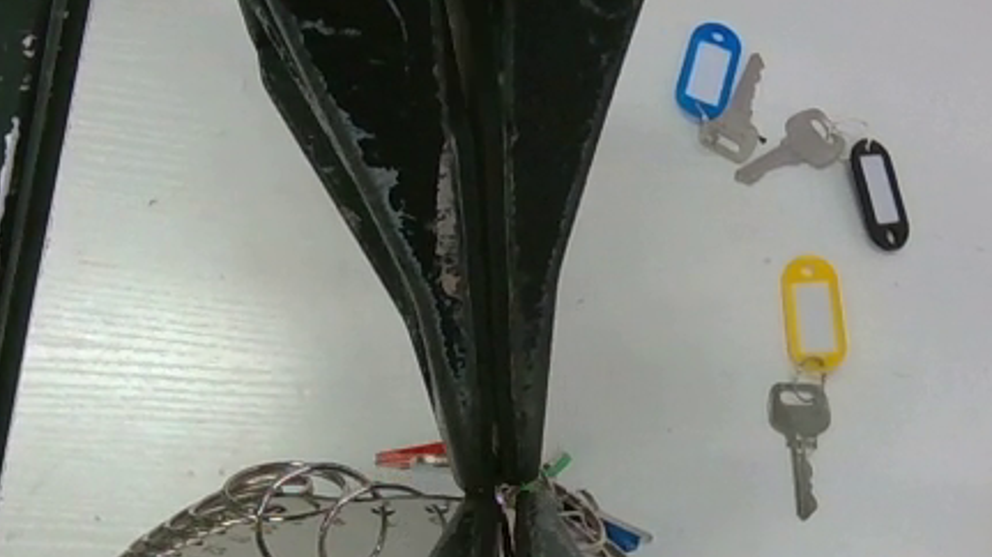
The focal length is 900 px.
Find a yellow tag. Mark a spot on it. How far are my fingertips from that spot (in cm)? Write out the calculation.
Where the fingertips would meet: pixel (508, 507), depth ≈ 14.9 cm
Yellow tag: pixel (809, 281), depth ≈ 35.9 cm
Forward = object depth - fingertip depth = 35.9 - 14.9 = 21.0 cm
Right of the fingertips ≈ 11.8 cm
Down from the fingertips ≈ -6.6 cm
Straight-line distance = sqrt(forward^2 + right^2 + down^2) = sqrt(21.0^2 + 11.8^2 + (-6.6)^2) = 25.0 cm
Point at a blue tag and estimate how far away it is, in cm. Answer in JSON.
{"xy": [712, 58], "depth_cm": 37.4}
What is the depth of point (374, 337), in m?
0.322
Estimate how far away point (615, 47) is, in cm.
9.5
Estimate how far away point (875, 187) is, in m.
0.370
